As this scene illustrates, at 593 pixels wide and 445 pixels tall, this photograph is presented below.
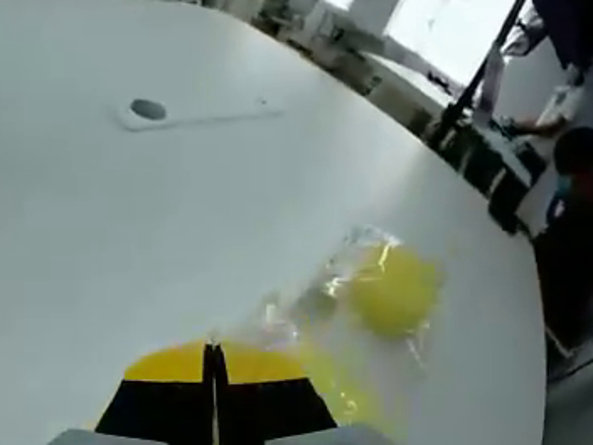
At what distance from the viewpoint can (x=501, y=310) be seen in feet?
1.449

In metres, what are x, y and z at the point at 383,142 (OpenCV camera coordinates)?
(0.180, -0.155, 0.697)

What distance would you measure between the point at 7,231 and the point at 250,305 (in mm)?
170

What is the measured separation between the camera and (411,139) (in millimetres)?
849

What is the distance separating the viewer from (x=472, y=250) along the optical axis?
1.748 feet

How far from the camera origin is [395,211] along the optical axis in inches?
18.84

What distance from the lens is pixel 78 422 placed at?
5.07 inches

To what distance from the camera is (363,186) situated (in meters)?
0.482

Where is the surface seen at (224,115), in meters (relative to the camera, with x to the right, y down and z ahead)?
(-0.090, -0.137, 0.437)

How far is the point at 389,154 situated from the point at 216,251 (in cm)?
48.3

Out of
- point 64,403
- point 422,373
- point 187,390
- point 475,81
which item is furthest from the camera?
point 475,81

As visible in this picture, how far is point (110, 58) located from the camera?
0.404m

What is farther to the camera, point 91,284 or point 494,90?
point 494,90

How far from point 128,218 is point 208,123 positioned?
0.197 meters

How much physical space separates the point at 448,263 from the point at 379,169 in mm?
194

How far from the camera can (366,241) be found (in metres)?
0.377

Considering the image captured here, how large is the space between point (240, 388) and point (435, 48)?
5102 millimetres

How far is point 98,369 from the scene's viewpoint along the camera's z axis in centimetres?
15.4

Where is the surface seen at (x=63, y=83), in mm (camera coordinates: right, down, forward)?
(-253, -151, 310)

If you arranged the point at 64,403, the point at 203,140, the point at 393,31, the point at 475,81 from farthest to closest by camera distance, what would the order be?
the point at 393,31 > the point at 475,81 > the point at 203,140 > the point at 64,403

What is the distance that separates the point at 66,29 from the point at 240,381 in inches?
22.96

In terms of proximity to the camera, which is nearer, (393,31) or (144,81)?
(144,81)

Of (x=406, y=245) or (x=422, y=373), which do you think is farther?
(x=406, y=245)
